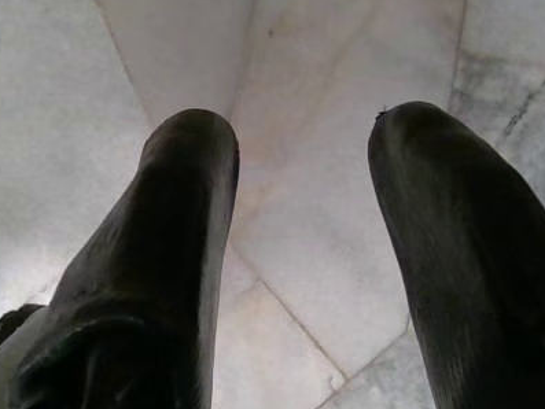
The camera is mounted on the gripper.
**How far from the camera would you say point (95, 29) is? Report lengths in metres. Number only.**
0.601

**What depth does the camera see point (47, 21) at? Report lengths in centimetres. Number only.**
59.5

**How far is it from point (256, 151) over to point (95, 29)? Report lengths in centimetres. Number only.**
21.8

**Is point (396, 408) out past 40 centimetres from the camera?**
yep

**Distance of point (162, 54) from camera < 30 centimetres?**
nope

